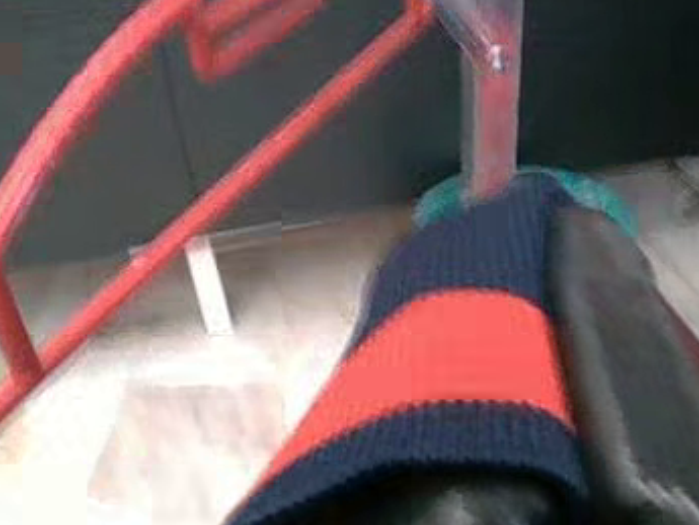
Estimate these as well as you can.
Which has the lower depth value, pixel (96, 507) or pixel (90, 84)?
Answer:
pixel (90, 84)
